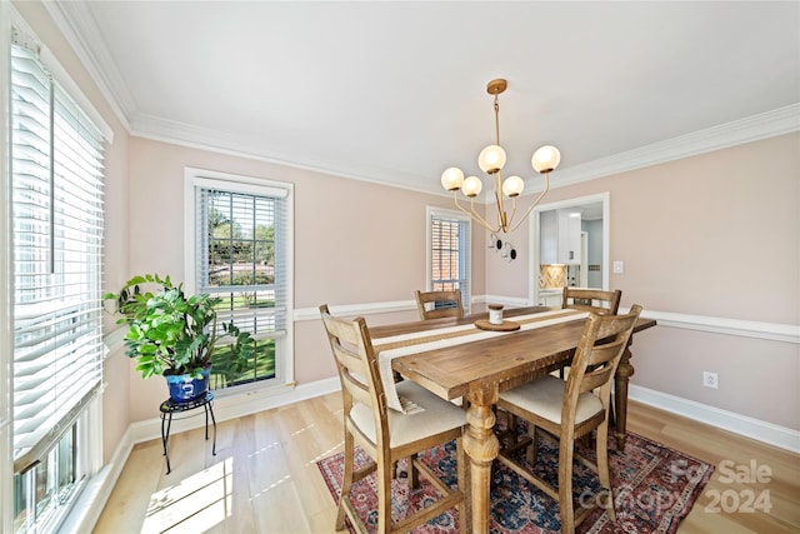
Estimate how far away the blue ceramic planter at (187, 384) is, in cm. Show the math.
Opposite edges: (168, 389), (209, 382)
Real span ≈ 26.3 cm
Span in pixels = √((209 - 168)² + (389 - 382)²) = 42 px
Focal length ≈ 290 px
Distance from the camera = focal length × real span / span in pixels = 290 × 26.3 / 42 = 181.6 cm
